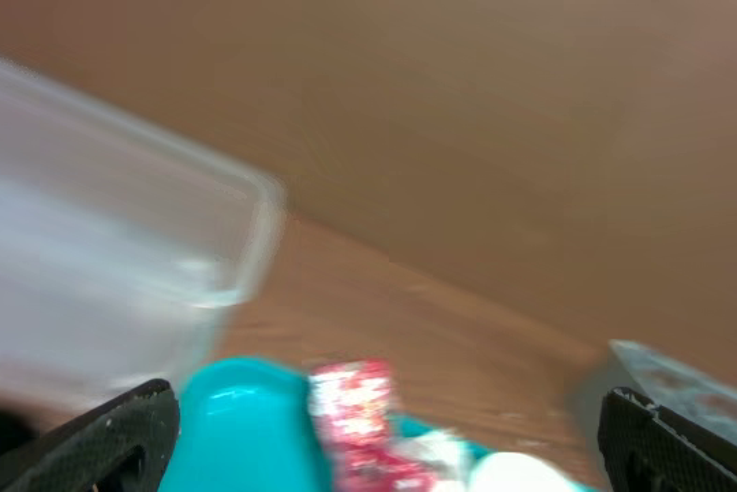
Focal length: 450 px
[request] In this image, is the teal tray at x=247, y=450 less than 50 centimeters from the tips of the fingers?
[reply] Yes.
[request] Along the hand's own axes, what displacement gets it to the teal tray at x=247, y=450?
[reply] Left: 9.2 centimeters, then down: 17.1 centimeters, then forward: 12.7 centimeters.
